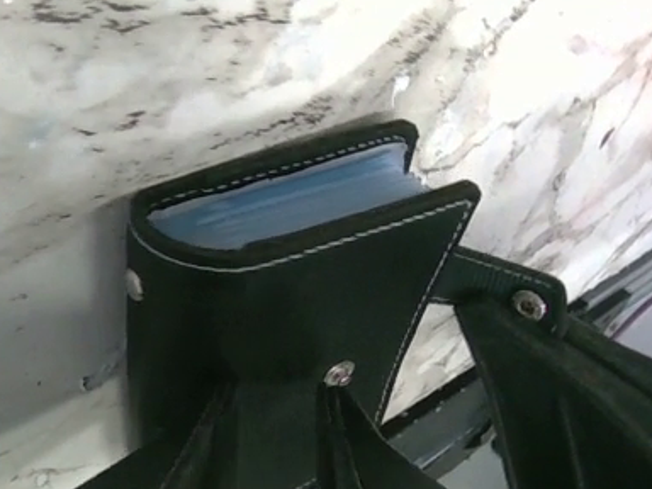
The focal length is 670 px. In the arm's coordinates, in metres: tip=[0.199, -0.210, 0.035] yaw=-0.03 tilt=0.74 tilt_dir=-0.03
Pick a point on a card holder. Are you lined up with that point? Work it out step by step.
Card holder: at (287, 264)
Spot straight below the gripper: (267, 391)
Offset right in the picture ≈ 0.005 m
Offset up in the picture ≈ 0.039 m
Picture right, in the arm's axes = (cos(yaw), sin(yaw)) = (cos(-0.03), sin(-0.03)) = (1.000, -0.030)
Picture up, in the arm's axes = (-sin(yaw), cos(yaw)) = (0.030, 1.000)
Move = offset right × picture right + offset up × picture up = 0.005 × (1.000, -0.030) + 0.039 × (0.030, 1.000) = (0.006, 0.039) m
Target = tip + move = (0.199, -0.210) + (0.006, 0.039) = (0.205, -0.171) m
Distance to move = √(0.006² + 0.039²) = 0.039 m
Lined up (within 0.02 m)? 0.039 ≥ 0.02, so no
